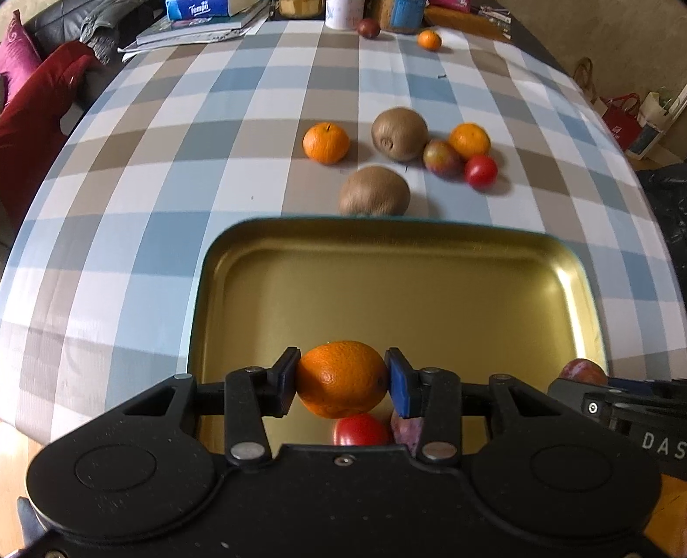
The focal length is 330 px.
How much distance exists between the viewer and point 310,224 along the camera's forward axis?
0.770 feet

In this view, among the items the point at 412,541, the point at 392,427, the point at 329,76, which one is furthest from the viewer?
the point at 329,76

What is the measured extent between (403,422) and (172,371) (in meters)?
0.17

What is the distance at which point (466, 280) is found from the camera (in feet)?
0.83

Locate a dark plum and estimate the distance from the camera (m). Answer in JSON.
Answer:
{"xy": [368, 27], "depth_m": 0.407}

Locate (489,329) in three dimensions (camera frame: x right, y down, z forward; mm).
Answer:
(117, 41, 239)

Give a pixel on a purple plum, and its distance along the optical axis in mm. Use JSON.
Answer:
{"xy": [406, 428], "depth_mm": 180}

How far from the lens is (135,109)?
338 millimetres

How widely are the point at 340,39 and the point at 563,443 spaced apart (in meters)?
0.57

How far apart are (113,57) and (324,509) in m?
0.91

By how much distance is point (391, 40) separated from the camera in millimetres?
433

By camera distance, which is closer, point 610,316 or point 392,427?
point 392,427

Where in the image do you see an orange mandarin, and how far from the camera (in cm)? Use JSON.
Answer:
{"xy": [340, 379], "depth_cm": 12.8}

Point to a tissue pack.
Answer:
[198,7]

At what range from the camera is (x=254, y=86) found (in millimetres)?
353

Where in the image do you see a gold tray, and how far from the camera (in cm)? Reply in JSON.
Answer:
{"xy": [386, 292], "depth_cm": 24.6}

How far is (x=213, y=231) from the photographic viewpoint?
263 millimetres

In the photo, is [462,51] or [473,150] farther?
[462,51]

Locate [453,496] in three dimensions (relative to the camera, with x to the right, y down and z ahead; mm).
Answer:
(20, 39, 46)

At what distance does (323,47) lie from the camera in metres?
0.41

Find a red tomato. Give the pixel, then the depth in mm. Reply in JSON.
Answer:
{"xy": [360, 430], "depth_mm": 181}

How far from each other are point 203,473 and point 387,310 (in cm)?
20.0

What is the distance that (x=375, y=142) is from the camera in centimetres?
28.8
